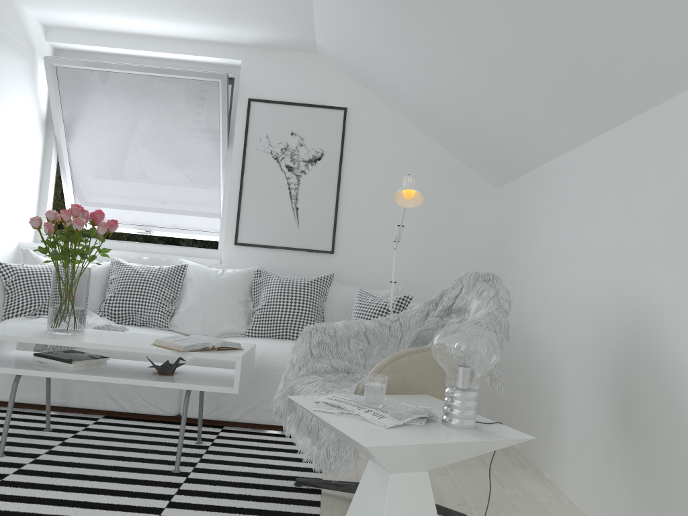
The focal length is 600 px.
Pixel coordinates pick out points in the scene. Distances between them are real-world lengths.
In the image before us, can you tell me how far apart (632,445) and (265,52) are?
349 cm

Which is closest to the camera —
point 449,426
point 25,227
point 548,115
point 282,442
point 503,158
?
point 449,426

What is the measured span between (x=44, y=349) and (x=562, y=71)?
2889 millimetres

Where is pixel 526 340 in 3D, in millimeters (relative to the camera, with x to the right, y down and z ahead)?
(1043, 475, 3408)

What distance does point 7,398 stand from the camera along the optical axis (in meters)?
3.20

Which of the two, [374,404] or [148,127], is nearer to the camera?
[374,404]

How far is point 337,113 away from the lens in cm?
434

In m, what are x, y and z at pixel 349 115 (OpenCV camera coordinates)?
(0.04, -1.04, 4.35)

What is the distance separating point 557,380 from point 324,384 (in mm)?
1289

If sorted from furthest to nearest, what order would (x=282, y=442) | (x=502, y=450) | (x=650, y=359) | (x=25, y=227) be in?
(x=25, y=227)
(x=502, y=450)
(x=282, y=442)
(x=650, y=359)

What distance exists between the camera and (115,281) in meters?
3.83

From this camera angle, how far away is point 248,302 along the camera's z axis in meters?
3.86

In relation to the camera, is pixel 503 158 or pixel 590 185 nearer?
pixel 590 185

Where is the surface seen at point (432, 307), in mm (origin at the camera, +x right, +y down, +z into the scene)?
(392, 219, 2646)

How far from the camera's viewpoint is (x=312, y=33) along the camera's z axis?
3.99 metres

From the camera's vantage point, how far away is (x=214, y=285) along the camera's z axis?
3.81 meters

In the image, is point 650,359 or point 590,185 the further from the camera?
point 590,185

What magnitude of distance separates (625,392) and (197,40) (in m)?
3.63

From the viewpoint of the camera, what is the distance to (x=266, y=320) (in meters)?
3.69

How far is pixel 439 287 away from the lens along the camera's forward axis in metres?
4.32

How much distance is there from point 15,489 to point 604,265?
8.09 feet

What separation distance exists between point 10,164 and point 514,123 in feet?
10.7

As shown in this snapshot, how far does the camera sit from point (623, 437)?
2.21 metres
